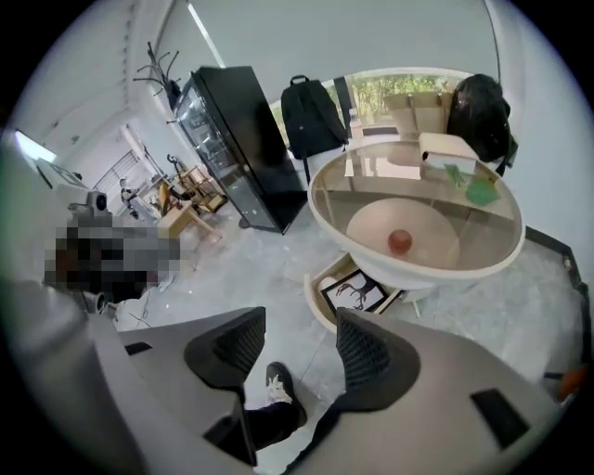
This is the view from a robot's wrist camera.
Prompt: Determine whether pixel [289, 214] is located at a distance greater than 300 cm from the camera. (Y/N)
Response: N

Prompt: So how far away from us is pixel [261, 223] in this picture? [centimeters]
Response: approx. 111.6 cm

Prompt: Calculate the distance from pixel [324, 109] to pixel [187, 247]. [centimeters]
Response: approx. 215.3 cm

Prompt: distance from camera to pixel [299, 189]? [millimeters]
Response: approx. 1167 mm

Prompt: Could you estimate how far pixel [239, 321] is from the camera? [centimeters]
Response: approx. 7.0 cm

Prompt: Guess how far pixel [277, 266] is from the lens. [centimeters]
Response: approx. 89.6 cm

